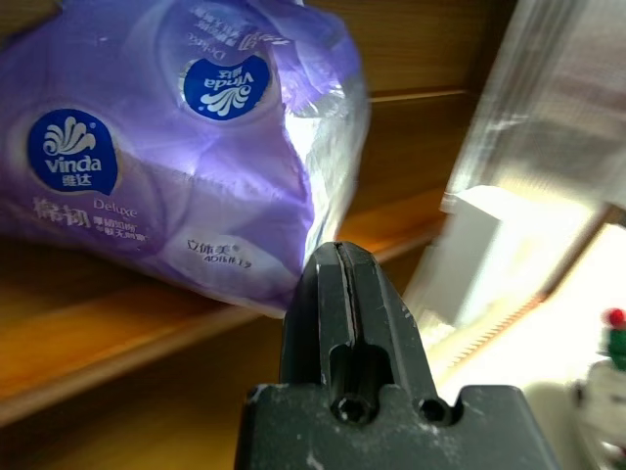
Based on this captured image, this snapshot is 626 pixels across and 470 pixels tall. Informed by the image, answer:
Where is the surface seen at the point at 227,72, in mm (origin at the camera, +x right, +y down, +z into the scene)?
(-23, -43, 101)

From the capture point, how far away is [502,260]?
0.155 meters

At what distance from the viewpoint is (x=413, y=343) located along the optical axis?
7.1cm

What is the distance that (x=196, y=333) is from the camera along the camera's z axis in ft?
0.336

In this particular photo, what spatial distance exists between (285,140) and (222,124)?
0.019 metres

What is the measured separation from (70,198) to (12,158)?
20 mm

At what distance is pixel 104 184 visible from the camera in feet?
0.328

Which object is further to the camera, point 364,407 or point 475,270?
point 475,270

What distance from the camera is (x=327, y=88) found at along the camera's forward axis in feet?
0.368

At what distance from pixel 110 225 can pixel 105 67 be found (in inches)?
1.75

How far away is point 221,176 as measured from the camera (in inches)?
3.62

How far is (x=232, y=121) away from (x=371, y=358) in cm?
6.5

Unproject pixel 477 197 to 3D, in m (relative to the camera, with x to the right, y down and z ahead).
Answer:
(0.062, -0.014, 0.144)

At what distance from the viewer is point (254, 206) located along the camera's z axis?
89mm

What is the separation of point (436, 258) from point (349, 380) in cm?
10.3

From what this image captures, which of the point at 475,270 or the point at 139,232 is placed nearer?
the point at 139,232

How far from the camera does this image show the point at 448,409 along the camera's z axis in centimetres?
6.0

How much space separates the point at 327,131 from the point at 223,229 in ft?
0.132

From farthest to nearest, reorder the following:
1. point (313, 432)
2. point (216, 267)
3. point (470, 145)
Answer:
1. point (470, 145)
2. point (216, 267)
3. point (313, 432)

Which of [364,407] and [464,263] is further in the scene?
[464,263]

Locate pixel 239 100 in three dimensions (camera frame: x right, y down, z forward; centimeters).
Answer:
(-1.9, -3.4, 9.7)

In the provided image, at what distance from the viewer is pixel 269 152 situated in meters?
0.091

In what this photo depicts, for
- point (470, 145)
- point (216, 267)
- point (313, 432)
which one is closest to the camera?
point (313, 432)
